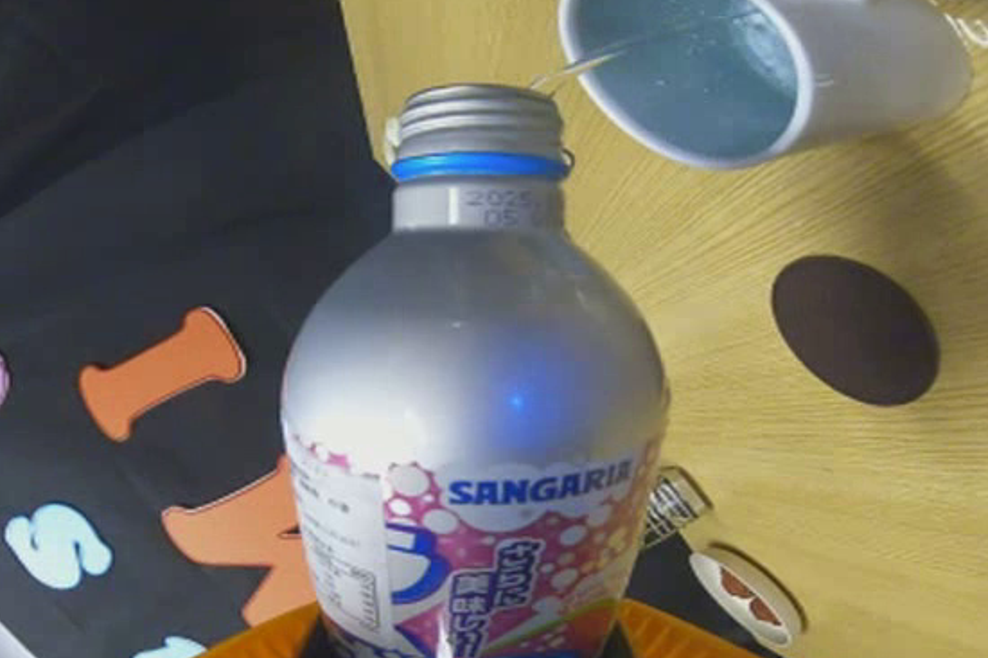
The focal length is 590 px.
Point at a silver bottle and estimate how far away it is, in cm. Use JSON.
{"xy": [475, 396], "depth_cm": 7.4}
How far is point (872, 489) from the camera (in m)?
0.248
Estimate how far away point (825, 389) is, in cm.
24.2
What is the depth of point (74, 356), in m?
0.708
